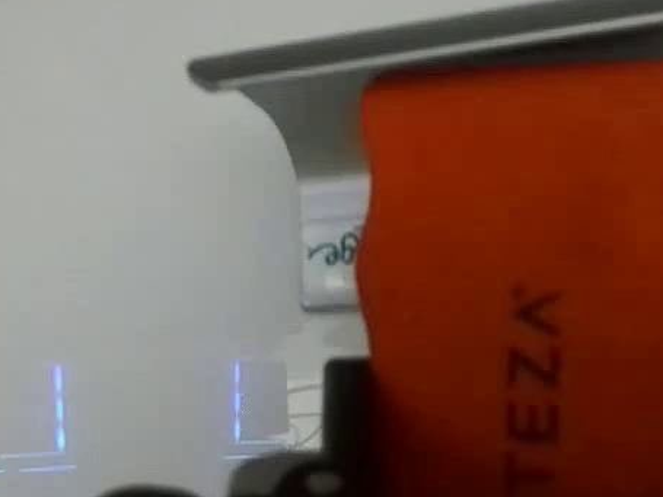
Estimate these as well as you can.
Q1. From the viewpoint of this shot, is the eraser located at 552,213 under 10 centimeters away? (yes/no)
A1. No

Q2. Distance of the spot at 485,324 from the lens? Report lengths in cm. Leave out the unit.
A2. 15.1

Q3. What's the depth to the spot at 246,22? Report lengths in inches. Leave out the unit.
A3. 9.1

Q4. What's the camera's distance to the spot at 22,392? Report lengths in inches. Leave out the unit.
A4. 9.4

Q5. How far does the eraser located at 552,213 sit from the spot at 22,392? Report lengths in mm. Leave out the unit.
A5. 139

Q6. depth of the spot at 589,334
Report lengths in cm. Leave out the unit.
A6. 14.8

